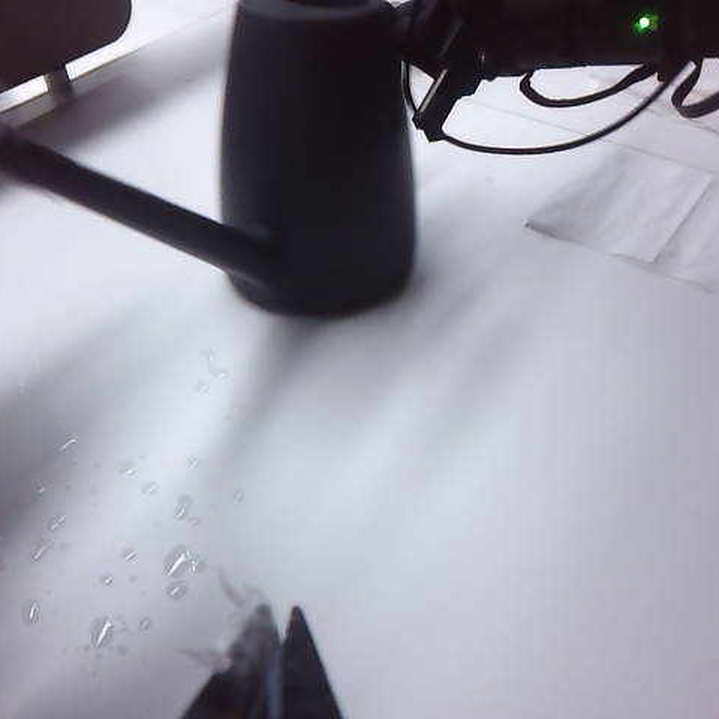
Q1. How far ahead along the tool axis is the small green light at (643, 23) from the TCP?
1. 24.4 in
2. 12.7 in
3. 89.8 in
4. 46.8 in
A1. 2. 12.7 in

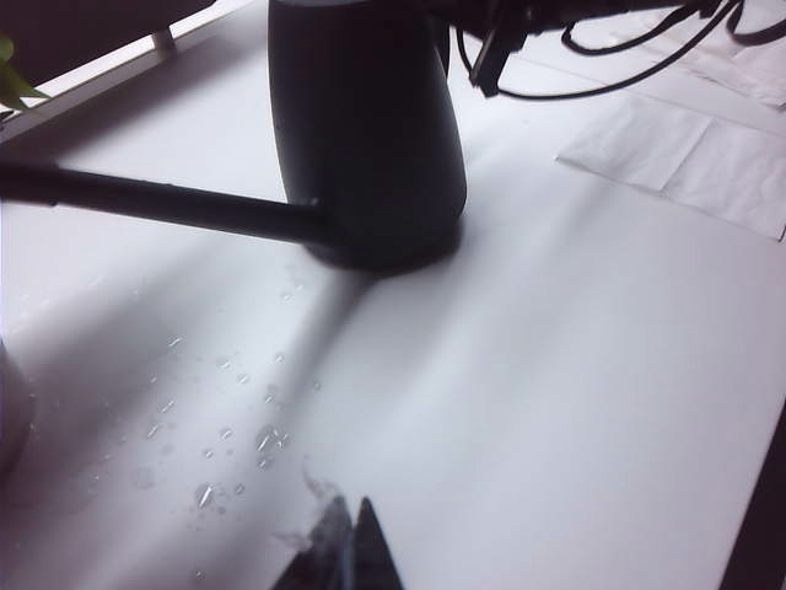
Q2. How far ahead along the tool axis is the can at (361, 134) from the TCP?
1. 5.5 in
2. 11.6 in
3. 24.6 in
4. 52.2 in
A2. 2. 11.6 in

